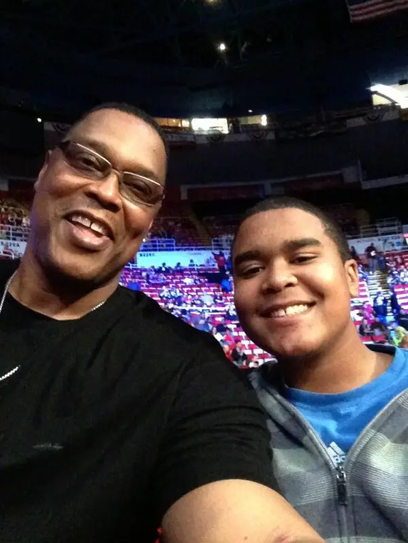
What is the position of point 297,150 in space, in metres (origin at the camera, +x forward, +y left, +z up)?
(11.12, -2.38, 3.10)

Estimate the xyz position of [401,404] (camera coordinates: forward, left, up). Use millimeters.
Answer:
(962, -435, -293)

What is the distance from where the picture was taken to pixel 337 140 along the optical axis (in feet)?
35.9

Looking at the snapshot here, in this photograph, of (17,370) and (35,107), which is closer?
(17,370)

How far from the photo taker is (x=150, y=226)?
1182mm

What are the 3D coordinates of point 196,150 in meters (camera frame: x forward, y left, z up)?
(11.21, 0.20, 3.12)

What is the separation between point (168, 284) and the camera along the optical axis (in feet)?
27.7

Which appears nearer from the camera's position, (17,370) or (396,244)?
(17,370)

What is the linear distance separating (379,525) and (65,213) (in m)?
0.94

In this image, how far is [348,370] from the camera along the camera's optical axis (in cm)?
109

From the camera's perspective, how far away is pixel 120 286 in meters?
1.16

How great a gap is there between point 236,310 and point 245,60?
11.1 meters

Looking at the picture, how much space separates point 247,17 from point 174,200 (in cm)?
428

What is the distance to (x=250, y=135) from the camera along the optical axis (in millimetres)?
11198

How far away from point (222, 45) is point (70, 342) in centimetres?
1122

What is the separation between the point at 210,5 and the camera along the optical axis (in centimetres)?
882

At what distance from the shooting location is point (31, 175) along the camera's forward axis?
31.7 feet

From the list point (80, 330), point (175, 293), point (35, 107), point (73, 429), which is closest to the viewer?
point (73, 429)

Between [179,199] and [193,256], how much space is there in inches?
95.6

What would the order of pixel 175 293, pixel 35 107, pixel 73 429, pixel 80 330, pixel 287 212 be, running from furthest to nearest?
pixel 35 107 → pixel 175 293 → pixel 287 212 → pixel 80 330 → pixel 73 429

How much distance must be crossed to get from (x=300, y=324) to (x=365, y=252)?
8427 millimetres

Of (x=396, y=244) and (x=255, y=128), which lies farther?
(x=255, y=128)

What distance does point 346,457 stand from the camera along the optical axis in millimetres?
910
